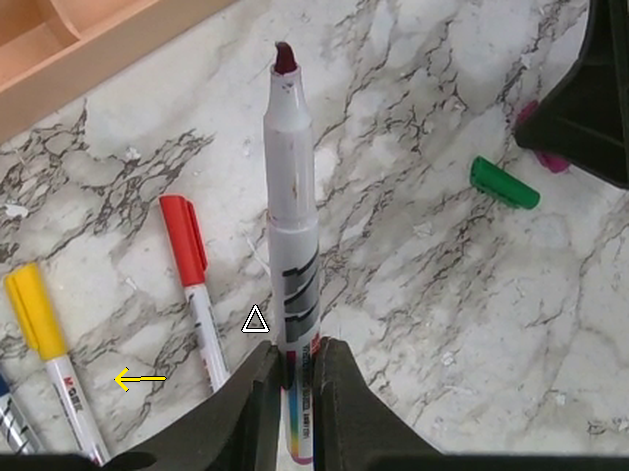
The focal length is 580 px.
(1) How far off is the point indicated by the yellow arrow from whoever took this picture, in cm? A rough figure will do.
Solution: 25 cm
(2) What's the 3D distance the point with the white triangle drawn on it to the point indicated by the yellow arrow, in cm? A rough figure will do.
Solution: 7 cm
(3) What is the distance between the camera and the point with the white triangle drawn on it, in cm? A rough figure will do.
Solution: 27 cm
